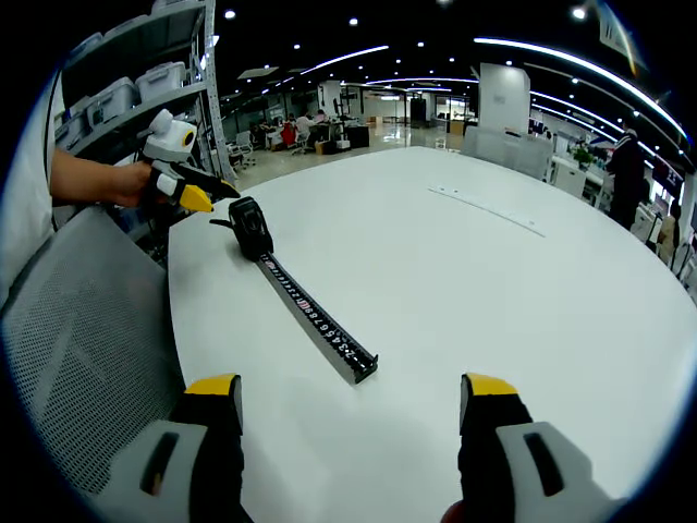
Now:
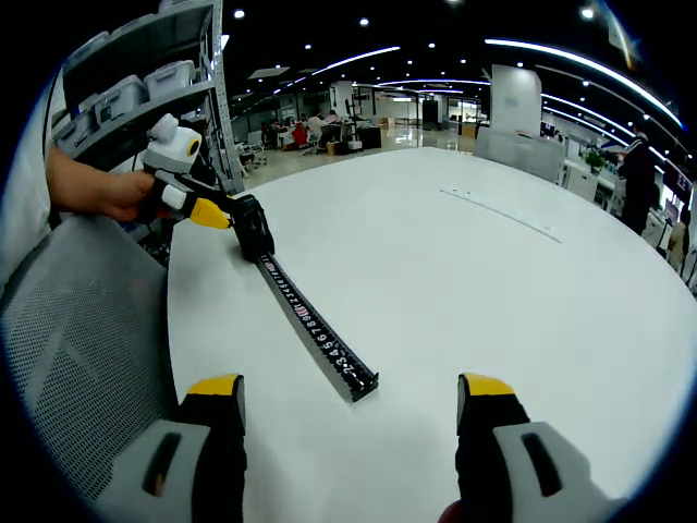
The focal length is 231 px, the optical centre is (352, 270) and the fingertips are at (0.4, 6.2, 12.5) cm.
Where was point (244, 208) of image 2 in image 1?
[244, 209]
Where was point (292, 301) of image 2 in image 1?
[294, 295]
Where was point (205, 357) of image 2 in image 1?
[209, 356]
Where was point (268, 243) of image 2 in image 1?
[267, 242]
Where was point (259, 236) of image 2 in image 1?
[259, 236]
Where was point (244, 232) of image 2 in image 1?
[243, 232]
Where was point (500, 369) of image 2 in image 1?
[500, 369]
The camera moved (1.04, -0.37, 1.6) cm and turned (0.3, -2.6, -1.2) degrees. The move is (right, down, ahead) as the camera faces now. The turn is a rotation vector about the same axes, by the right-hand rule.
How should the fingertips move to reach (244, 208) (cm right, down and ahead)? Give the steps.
Same point in image 1: (244, 209)
Lens distortion: small
With the camera's turn undone = (244, 209) rotated by (-0.3, 2.6, 1.2) degrees = (258, 209)
Disparity in x = 258 - 244 = 14 px
Pixels from centre = 258 - 352 = -94 px
Depth = (focal length × move right - pixels from centre × move ahead) / disparity = (231 × 1.04 - (-94) × 1.6) / 14 = (240.24 - (-150.4)) / 14 = 390.64 / 14 = 27.9 cm
Right of the camera ≈ -14.6 cm
Down from the camera ≈ -8.3 cm
Offset = (right, down, depth) - fingertips = (-14.6, -8.3, 27.9) - (0.4, 6.2, 12.5) = (-15.0, -14.5, 15.4) cm
Between the fingers? no
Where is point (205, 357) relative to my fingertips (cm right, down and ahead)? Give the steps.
Same point in image 1: (209, 356)
Lens distortion: too large to triangulate
Depth by eye ≈ 18.8 cm
Right of the camera ≈ -15.1 cm
Down from the camera ≈ 9.0 cm
Offset = (right, down, depth) - fingertips = (-15.1, 9.0, 18.8) - (0.4, 6.2, 12.5) = (-15.5, 2.8, 6.3) cm
Between the fingers? no
